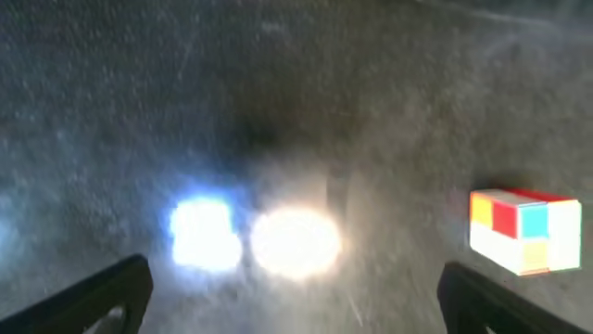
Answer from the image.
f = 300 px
In which direction and by how much should the end effector translate sideways to align with the small colour cube @ (523, 221)?
A. 16 centimetres right B. 16 centimetres left

A

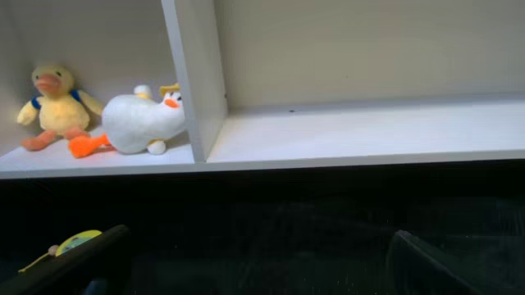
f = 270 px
In which direction and by how much should the end effector translate sideways to align with the yellow duck plush @ (64, 117)?
A. 31 centimetres right B. 31 centimetres left

B

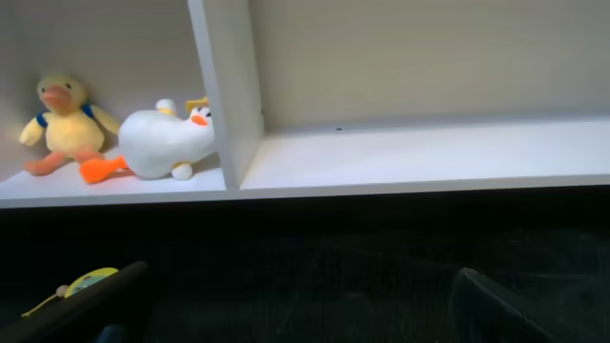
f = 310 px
In which direction and by how much should the end effector translate sideways to align with the white duck plush @ (166, 142)?
A. 15 centimetres left B. 15 centimetres right

A

